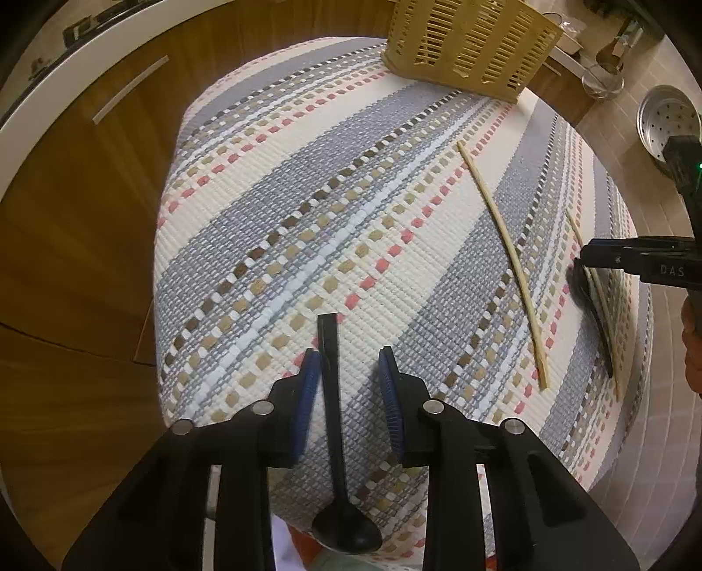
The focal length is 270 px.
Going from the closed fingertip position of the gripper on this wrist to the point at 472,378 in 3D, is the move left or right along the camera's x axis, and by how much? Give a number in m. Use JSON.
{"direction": "right", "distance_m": 0.067}

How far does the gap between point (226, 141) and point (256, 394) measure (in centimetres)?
17.2

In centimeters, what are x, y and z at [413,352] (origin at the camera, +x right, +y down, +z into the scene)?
(3.2, 3.1, 13.3)

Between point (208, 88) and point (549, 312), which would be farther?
point (208, 88)

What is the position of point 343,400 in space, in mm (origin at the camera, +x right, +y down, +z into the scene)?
(-4, 52, 121)

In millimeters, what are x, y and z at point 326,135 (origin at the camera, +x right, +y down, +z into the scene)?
(-18, -112, 172)

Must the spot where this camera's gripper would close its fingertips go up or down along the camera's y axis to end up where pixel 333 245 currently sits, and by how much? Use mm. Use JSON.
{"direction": "up", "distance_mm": 59}

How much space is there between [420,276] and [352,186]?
7.0cm

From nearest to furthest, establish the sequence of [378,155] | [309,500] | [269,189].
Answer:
[309,500], [269,189], [378,155]

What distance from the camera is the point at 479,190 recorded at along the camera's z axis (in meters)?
0.177

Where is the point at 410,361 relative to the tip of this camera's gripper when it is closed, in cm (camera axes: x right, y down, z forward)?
(3.0, 0.1, 0.0)

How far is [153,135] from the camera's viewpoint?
0.841 ft

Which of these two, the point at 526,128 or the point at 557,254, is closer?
the point at 557,254

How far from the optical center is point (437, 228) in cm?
15.9

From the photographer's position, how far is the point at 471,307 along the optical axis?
0.146 m

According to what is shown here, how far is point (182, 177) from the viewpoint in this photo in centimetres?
14.8

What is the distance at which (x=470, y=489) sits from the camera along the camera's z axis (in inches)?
1.85

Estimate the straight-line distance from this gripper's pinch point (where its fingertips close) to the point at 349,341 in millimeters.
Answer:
10

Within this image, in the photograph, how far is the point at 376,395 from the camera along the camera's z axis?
0.403ft

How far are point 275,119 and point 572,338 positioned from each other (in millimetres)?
283

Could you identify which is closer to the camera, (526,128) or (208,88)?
(208,88)

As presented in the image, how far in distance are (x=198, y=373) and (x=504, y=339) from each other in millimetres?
170

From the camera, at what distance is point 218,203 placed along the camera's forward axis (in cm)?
14.4

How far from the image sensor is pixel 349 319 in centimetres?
13.3

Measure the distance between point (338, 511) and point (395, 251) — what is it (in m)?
0.140

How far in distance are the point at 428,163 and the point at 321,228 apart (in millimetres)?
99

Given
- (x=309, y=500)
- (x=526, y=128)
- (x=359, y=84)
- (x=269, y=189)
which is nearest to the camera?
(x=309, y=500)
